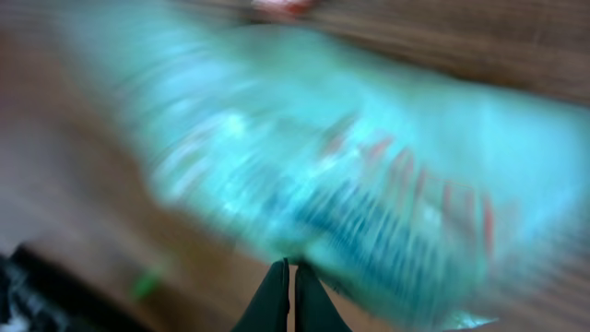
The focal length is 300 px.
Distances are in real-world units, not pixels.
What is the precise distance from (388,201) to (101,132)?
150 millimetres

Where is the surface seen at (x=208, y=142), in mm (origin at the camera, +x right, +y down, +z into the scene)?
(-36, -10, 128)

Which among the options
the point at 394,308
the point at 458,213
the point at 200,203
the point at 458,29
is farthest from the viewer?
the point at 200,203

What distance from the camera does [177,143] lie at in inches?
5.40

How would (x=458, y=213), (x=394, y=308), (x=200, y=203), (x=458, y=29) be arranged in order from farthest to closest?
(x=200, y=203) → (x=394, y=308) → (x=458, y=213) → (x=458, y=29)

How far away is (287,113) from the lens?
0.11m

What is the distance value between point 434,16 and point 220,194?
108 mm

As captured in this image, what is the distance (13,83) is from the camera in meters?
0.18

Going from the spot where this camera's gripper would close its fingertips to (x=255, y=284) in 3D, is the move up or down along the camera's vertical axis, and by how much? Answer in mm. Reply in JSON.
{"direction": "down", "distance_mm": 29}

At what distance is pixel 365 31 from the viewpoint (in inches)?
3.18

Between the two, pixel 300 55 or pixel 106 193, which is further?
pixel 106 193

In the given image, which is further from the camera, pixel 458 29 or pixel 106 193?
pixel 106 193

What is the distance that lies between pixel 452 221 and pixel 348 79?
0.06 meters

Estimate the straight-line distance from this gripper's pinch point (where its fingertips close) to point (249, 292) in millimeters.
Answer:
85

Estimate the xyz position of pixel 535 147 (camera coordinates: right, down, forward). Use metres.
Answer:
(0.062, -0.005, 0.076)

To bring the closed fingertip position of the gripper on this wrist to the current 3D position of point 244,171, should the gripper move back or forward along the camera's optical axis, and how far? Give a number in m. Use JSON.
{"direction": "forward", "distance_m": 0.032}

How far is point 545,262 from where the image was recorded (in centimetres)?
8.8

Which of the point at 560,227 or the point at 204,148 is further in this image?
the point at 204,148

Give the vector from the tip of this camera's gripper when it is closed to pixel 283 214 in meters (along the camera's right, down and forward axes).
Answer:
(-0.003, -0.014, 0.032)

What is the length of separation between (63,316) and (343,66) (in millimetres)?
331

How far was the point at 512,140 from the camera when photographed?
0.08 meters

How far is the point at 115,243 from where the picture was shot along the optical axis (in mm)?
219

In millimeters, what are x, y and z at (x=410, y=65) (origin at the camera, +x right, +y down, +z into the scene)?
(32, -27, 80)

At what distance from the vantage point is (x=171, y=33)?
0.11 meters

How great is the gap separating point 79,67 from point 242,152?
0.309 feet

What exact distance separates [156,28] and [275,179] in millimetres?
73

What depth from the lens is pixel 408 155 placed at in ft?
0.30
